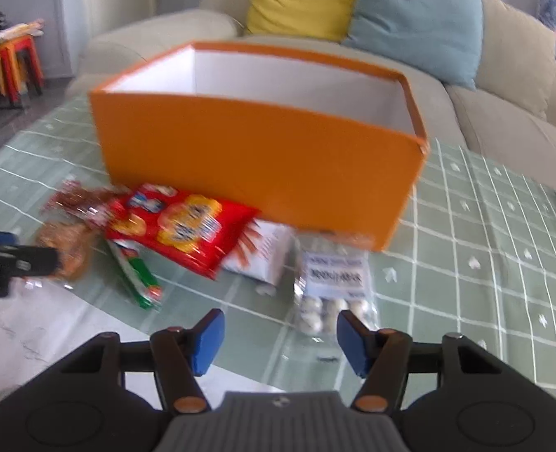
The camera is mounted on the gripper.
Prompt: Need depth of the red biscuit bag located at (183, 224) from the camera.
(1) 230 millimeters
(2) 483 millimeters
Response: (1)

Prompt: How far into the scene is the green checked cloth located at (471, 253), counting from the camera?
(1) 422 millimeters
(2) 282 millimeters
Response: (2)

Prompt: Straight-line distance, the open orange box located at (253, 158) to the white pack located at (261, 253)?
(1) 77 millimeters
(2) 273 millimeters
(3) 145 millimeters
Response: (1)

Prompt: How far is point (450, 12) away from the red biscuit bag located at (183, 224)?
(1) 1460 millimeters
(2) 2060 millimeters
(3) 1034 millimeters
Response: (3)

Prompt: Is the white pack located at (261, 253) more in the foreground than point (369, 102)?
(1) No
(2) Yes
Response: (2)

Prompt: Which is the closer of the two, point (118, 286) or point (524, 140)?
(1) point (118, 286)
(2) point (524, 140)
Response: (1)

Prompt: Along the viewing direction, how far away is the green stick pack located at (137, 277)?
(1) 96 millimeters
(2) 211 millimeters
(3) 44 millimeters
(4) 20 millimeters
Response: (2)

Prompt: Please report the distance between the lens and point (450, 12).
(1) 385 millimeters
(2) 119 millimeters
(3) 692 millimeters
(4) 214 millimeters
Response: (3)

